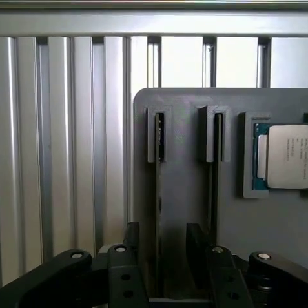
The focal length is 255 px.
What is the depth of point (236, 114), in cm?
17.7
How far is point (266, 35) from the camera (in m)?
0.181
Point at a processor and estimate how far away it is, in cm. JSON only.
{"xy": [296, 156], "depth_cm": 16.6}
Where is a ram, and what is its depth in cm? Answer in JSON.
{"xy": [160, 139], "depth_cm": 16.3}
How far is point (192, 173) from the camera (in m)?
0.180
